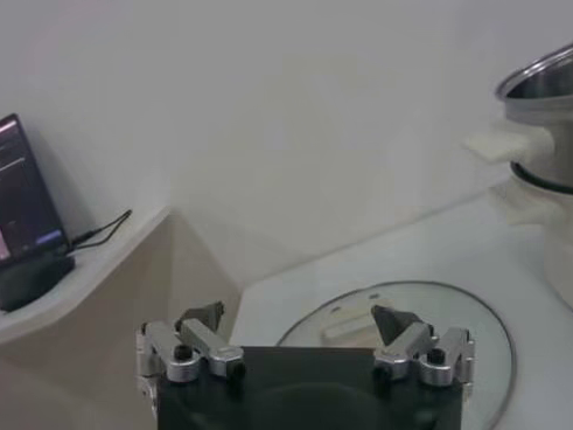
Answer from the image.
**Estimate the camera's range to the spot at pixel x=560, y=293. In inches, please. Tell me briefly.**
Around 14.8 in.

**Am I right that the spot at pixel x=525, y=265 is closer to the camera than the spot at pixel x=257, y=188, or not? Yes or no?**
yes

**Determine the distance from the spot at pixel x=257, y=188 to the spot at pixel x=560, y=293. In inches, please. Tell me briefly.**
About 18.2 in, straight-line.

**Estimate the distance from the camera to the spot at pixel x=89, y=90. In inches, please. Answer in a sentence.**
It's 25.4 in away.

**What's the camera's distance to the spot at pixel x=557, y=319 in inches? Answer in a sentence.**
The camera is 14.8 in from the spot at pixel x=557, y=319.

